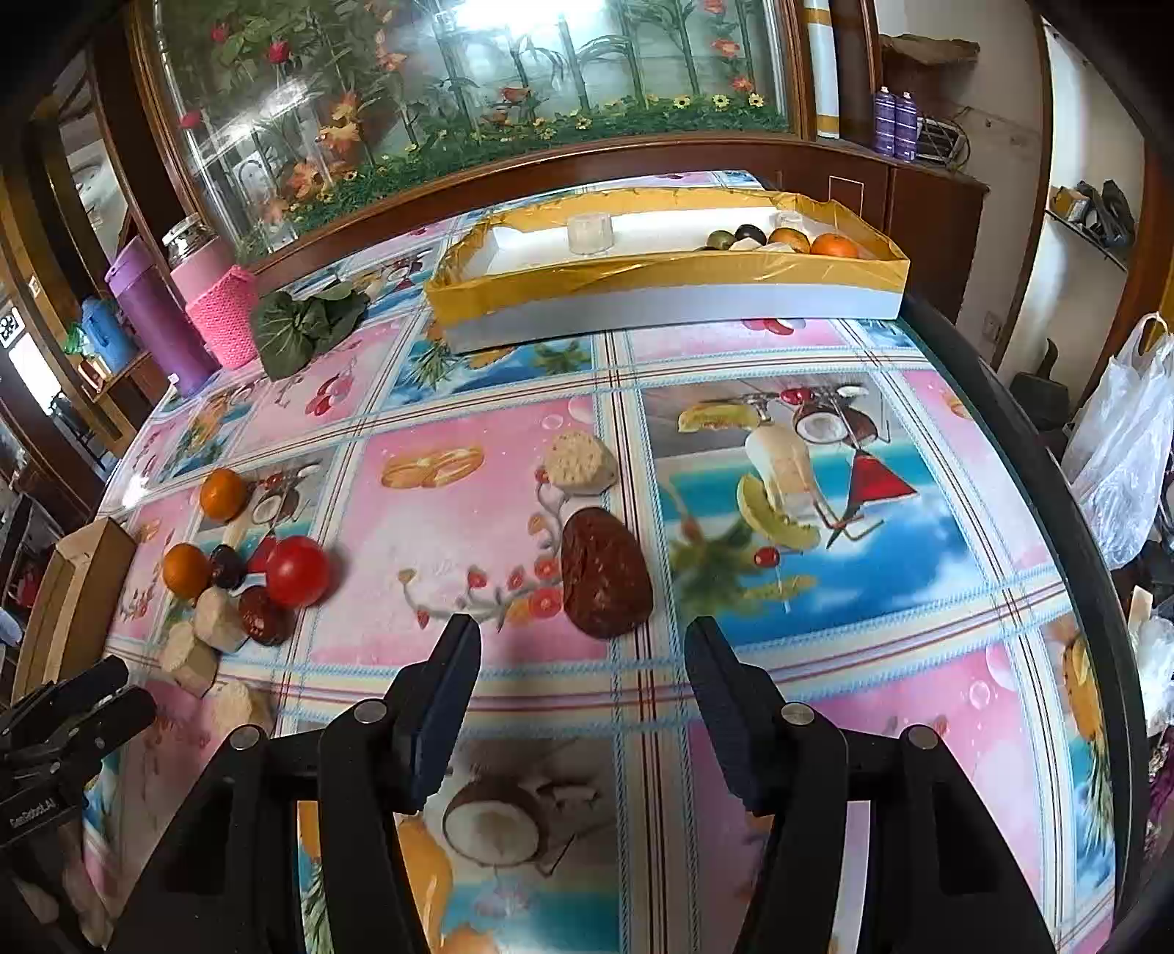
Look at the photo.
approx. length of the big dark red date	4.3 cm
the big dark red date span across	2.7 cm
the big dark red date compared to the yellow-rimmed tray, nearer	The big dark red date
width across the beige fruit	2.9 cm
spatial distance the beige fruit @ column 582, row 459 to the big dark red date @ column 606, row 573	4.9 cm
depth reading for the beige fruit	16.2 cm
